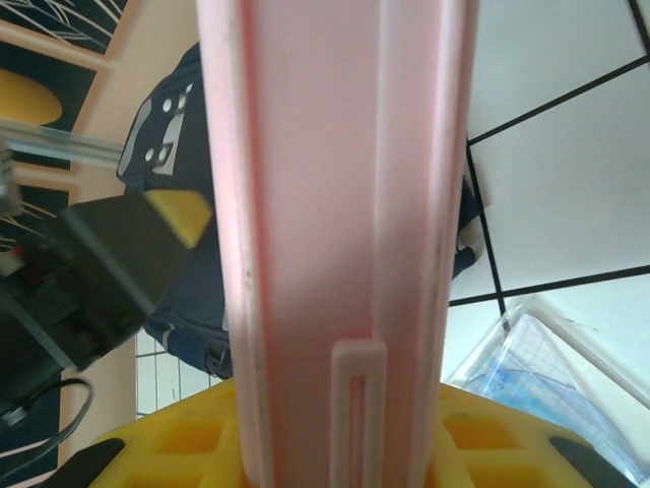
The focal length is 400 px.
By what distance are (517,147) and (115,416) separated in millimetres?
792

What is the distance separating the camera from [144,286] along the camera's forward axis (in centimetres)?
18.4

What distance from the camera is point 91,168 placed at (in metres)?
0.826

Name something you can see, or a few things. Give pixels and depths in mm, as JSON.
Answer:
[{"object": "bag", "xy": [183, 295], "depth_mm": 375}, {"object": "pink case", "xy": [335, 234], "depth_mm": 53}]

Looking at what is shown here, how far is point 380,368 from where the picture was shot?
0.183 feet

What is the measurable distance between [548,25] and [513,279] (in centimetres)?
14.8

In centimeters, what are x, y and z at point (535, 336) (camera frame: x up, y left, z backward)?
(-4.9, -11.9, -22.4)

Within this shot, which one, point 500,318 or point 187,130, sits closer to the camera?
point 500,318

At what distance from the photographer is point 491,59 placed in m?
0.255

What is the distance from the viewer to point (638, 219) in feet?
0.632

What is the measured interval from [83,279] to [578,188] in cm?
24.9

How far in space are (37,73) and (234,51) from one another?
0.768 meters

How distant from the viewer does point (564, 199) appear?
21.8cm

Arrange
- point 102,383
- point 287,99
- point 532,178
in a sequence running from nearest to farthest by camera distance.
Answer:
point 287,99
point 532,178
point 102,383

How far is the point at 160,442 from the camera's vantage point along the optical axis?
0.211 feet

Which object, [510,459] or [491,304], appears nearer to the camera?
[510,459]

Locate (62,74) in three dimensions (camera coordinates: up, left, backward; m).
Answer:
(0.276, 0.417, -0.631)

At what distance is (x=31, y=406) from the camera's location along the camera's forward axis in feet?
0.616
